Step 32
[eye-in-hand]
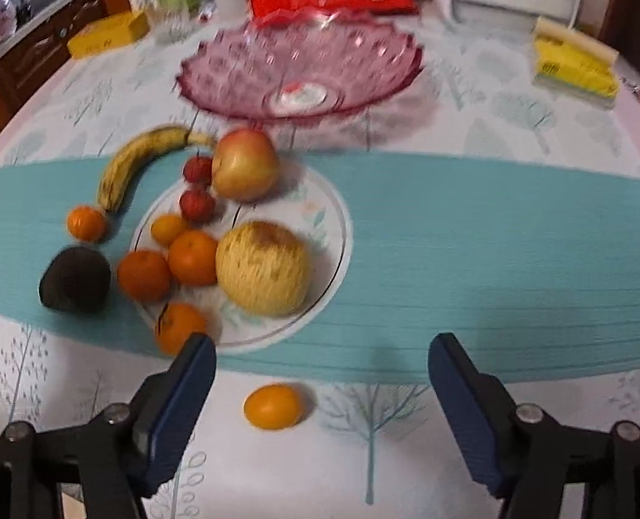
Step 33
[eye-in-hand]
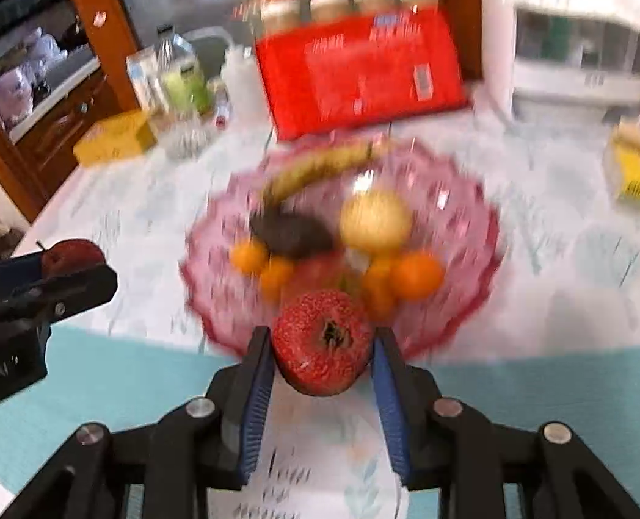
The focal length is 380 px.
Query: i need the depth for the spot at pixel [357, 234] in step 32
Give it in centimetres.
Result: 31.1 centimeters
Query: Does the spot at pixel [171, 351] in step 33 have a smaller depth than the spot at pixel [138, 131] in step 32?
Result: yes
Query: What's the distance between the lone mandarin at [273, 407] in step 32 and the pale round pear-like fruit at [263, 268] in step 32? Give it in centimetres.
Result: 8.7 centimeters
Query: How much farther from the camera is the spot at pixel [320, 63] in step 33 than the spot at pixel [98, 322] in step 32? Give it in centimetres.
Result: 16.2 centimeters
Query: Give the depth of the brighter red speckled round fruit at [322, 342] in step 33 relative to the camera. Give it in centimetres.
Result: 10.3 centimeters
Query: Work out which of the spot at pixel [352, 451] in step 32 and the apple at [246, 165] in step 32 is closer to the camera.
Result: the spot at pixel [352, 451] in step 32
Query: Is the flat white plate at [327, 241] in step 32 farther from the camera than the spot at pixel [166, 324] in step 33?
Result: no
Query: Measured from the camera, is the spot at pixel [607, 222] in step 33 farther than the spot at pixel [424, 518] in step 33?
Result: yes
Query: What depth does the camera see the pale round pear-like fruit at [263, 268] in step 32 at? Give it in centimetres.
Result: 23.4 centimeters
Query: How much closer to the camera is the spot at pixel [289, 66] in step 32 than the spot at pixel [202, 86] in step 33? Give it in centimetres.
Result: 14.1 centimeters
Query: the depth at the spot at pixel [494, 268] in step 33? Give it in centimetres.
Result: 25.3 centimeters
